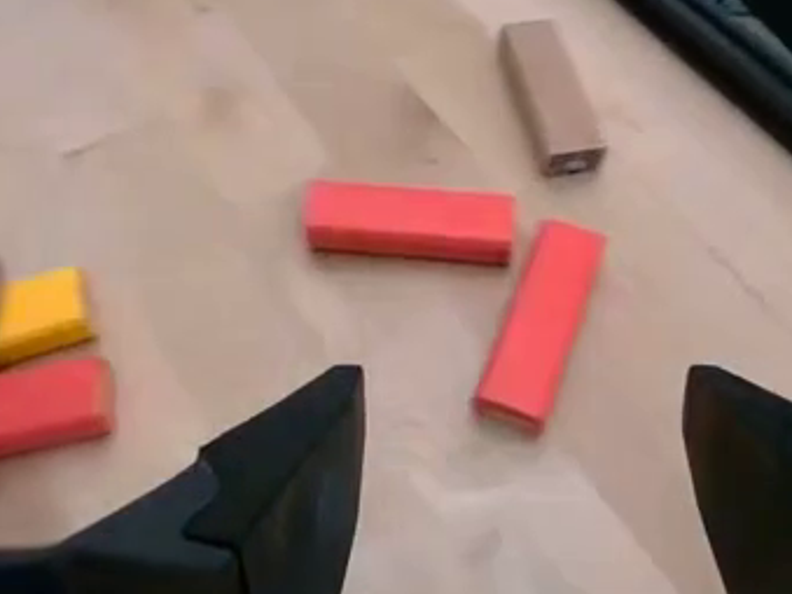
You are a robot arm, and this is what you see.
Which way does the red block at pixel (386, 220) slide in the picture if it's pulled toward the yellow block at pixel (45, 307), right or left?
left
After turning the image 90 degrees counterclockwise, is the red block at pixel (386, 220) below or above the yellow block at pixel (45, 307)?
above
